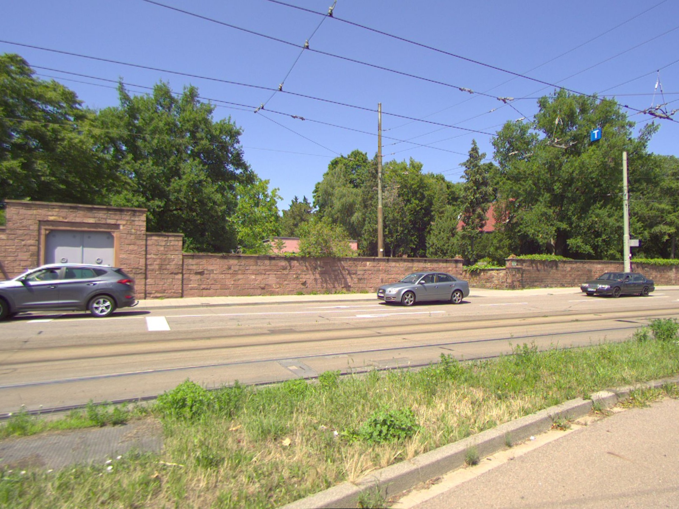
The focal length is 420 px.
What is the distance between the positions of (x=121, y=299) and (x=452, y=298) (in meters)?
13.9

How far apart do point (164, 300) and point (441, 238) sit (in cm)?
3245

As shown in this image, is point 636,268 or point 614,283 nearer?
point 614,283

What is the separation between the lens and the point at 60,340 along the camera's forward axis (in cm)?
910

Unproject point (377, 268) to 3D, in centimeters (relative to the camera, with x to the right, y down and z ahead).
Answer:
(220, 78, 2354)

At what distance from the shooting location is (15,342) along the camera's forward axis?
890 centimetres

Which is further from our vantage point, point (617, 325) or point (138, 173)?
point (138, 173)

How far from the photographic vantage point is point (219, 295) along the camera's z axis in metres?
19.3

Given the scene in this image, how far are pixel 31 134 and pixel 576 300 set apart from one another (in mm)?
27413

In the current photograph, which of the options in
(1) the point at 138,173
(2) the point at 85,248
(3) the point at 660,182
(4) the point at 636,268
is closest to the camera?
(2) the point at 85,248

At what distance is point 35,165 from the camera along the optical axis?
20.5 metres

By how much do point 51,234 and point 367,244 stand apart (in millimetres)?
32408

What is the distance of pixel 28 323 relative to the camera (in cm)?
1167

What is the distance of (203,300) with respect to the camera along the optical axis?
17.8 m

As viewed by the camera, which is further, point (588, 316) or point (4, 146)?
point (4, 146)

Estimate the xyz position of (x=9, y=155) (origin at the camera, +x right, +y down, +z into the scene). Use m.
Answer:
(-15.32, -4.43, 20.12)

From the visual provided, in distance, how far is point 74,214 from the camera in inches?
699

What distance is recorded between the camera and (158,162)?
32.8 m

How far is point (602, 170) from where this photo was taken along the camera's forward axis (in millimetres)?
41480

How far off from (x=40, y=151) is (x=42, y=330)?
649 inches

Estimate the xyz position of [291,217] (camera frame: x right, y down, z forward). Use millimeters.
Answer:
(-8292, -6149, 73054)

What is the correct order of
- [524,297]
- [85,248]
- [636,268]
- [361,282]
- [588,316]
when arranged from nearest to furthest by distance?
[588,316] → [85,248] → [524,297] → [361,282] → [636,268]

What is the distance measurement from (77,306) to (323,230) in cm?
1173
